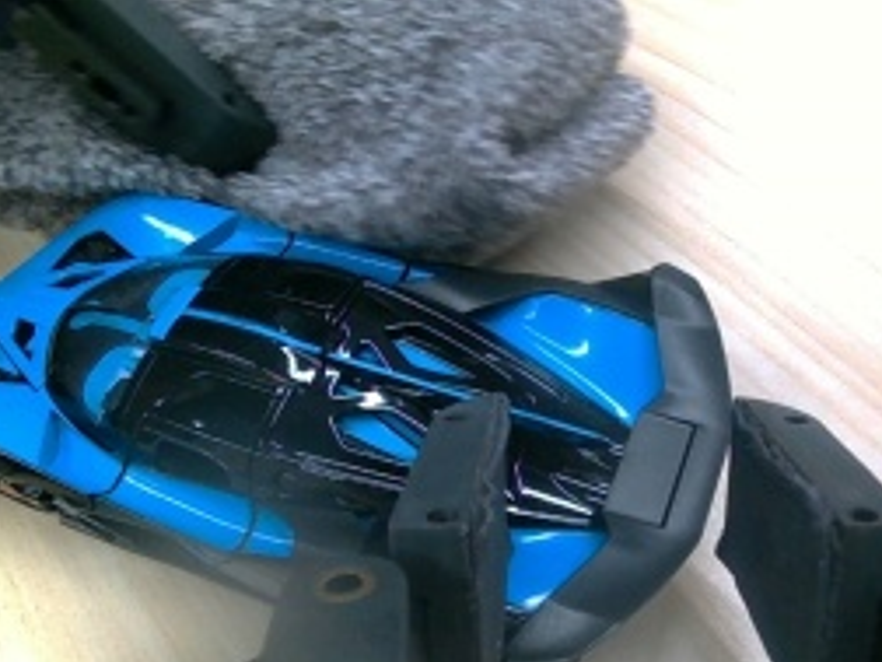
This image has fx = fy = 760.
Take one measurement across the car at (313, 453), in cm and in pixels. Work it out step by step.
Real span ≈ 5.4 cm
Edge pixels: (265, 592), (384, 255)
Span in the image = √((384 - 265)² + (592 - 255)²) = 357 px
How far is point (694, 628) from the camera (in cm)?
12.6
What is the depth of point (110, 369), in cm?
10.8
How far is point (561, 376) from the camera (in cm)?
10.1
